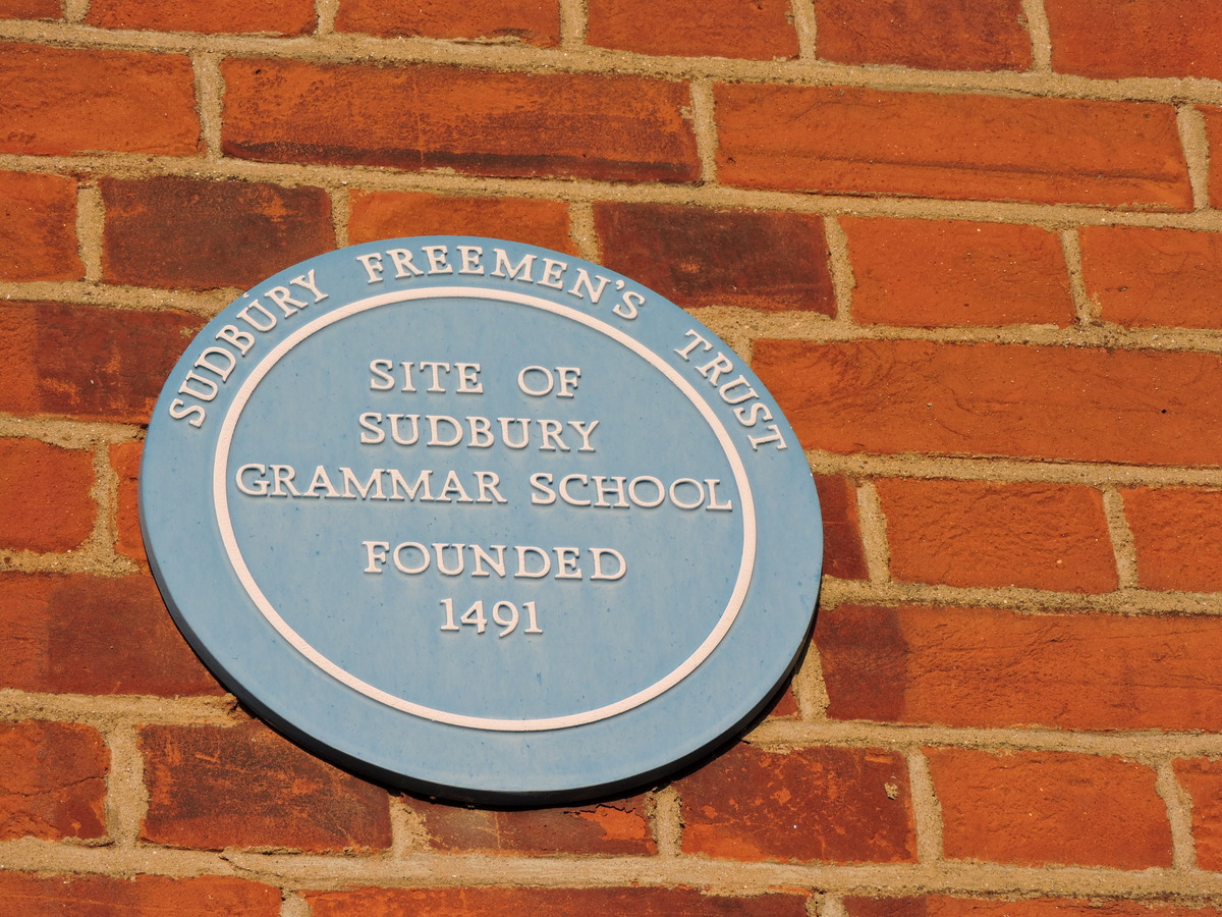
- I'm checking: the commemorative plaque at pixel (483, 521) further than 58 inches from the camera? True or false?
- false
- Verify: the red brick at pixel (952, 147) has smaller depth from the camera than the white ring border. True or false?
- false
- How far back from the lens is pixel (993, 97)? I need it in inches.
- 48 inches
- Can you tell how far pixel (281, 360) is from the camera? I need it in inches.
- 42 inches
